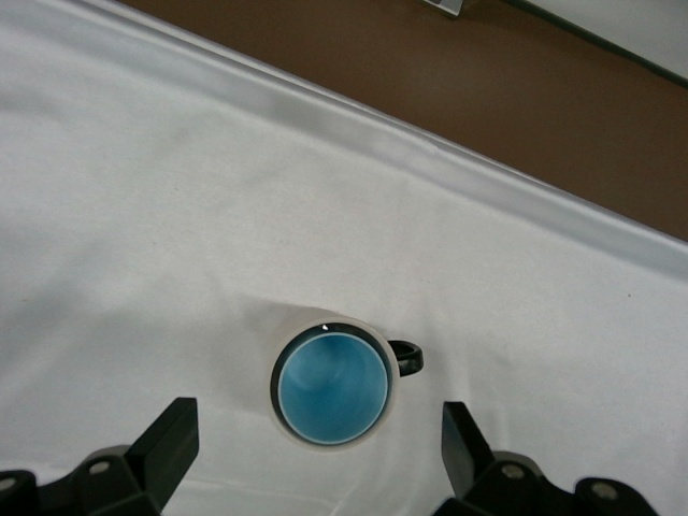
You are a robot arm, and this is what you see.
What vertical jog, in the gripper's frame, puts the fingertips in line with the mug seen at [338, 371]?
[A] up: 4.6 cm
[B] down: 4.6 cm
B
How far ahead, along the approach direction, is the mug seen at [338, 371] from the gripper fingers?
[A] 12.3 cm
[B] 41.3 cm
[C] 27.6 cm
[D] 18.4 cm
D
